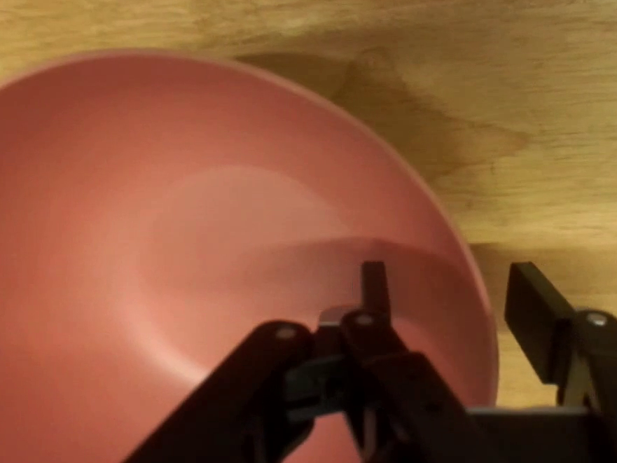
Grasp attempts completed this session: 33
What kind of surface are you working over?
A light wooden surface
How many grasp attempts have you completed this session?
33 attempts
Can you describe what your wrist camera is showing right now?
A smooth, round pink bowl fills much of the view, with its right side reaching past the middle of the image. My dark gripper fingers come in from the bottom, with one side over the bowl and the other just outside its rim. Light wood grain shows around the bowl, along with some soft shadows.
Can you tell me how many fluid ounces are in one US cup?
There are 8 US fluid ounces in one US cup.
i need the depth for the pink bowl at (79, 231)
Report lengths in inches.
8 inches
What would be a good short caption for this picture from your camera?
Gripper straddling a bowl's rim
